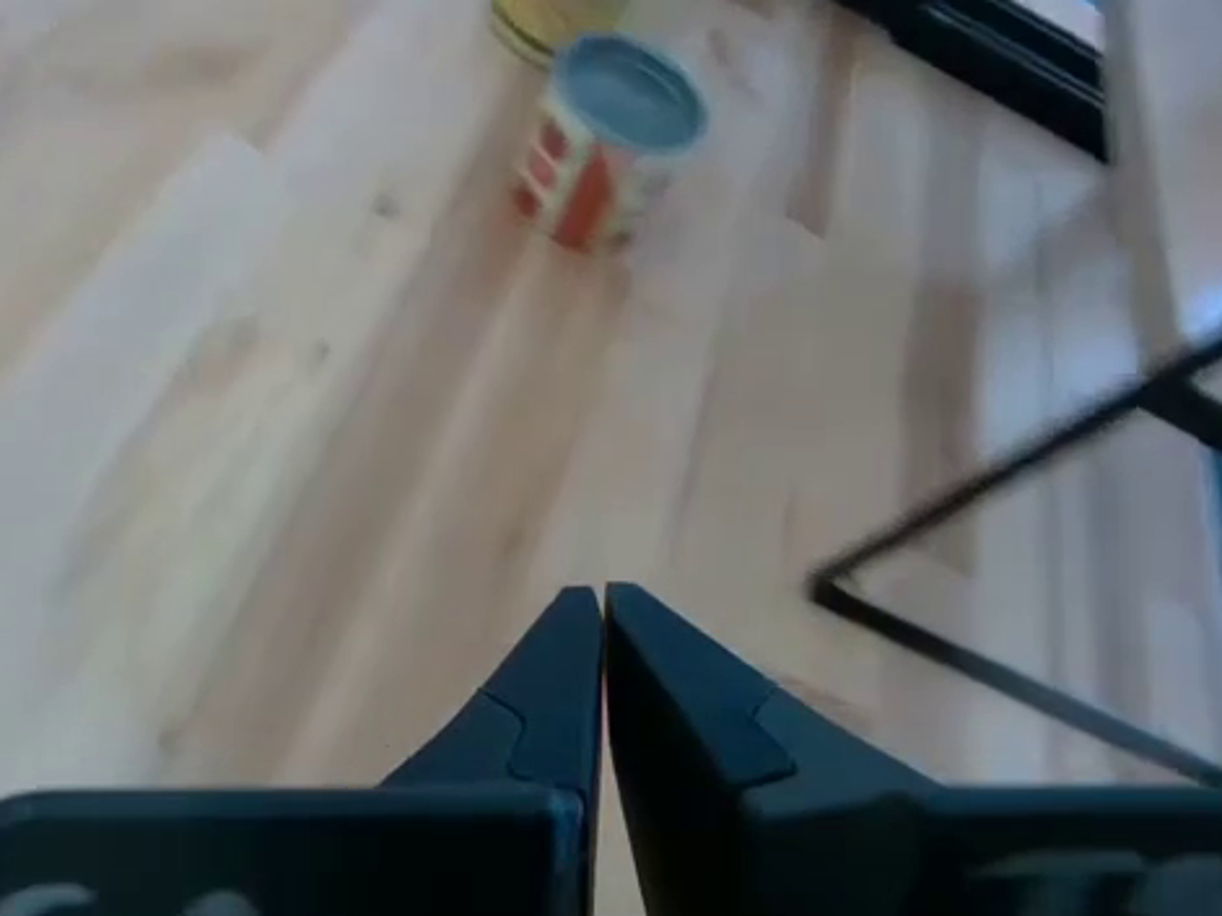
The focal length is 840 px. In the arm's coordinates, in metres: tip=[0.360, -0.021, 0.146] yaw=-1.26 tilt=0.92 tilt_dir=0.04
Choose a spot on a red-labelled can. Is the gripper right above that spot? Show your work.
Red-labelled can: pixel (621, 115)
Going straight down, the gripper lands at: (380, 801)
Gap right in the picture ≈ 0.058 m
Gap up in the picture ≈ 0.234 m
Picture right, in the arm's axes = (cos(yaw), sin(yaw)) = (cos(-1.26), sin(-1.26)) = (0.306, -0.952)
Picture up, in the arm's axes = (-sin(yaw), cos(yaw)) = (0.952, 0.306)
Move = gap right · picture right + gap up · picture up = 0.058 · (0.306, -0.952) + 0.234 · (0.952, 0.306) = (0.241, 0.016) m
Goal = tip + move = (0.360, -0.021) + (0.241, 0.016) = (0.601, -0.005) m
Length of the move = √(0.241² + 0.016²) = 0.242 m
Lined up (within 0.02 m)? 0.242 ≥ 0.02, so no
